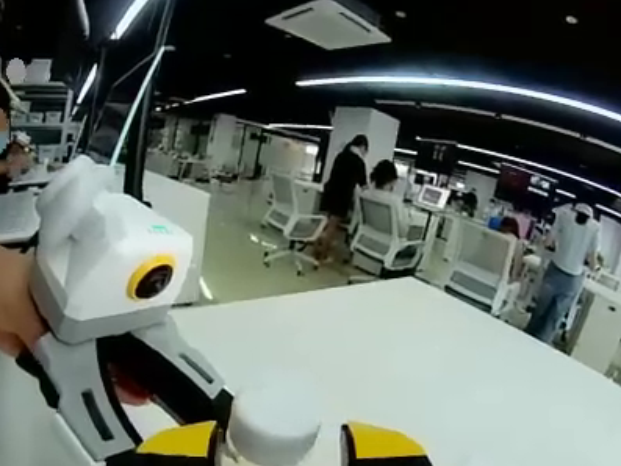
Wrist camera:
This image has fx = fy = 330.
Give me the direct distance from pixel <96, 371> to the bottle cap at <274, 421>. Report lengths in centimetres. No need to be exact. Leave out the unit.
9
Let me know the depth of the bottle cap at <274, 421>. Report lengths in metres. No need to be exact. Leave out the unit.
0.09
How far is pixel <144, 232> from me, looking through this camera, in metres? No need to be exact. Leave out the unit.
0.13
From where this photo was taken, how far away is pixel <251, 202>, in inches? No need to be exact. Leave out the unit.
194
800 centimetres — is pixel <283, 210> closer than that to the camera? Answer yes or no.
Yes.
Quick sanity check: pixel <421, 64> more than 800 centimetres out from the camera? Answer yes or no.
No.
